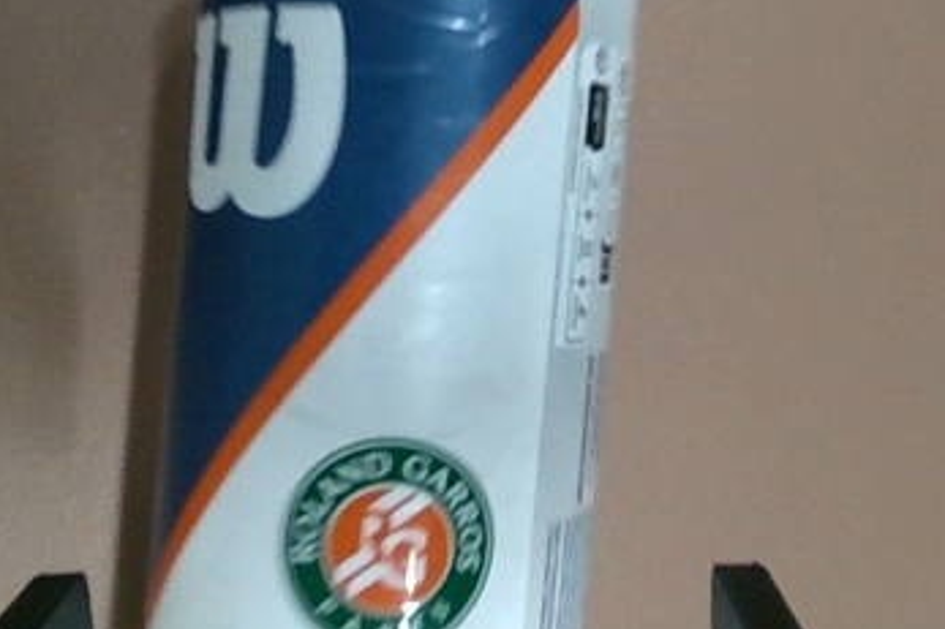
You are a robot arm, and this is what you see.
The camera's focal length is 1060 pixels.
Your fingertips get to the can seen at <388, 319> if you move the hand 0.2 cm to the left, 4.6 cm up and 0.8 cm back.
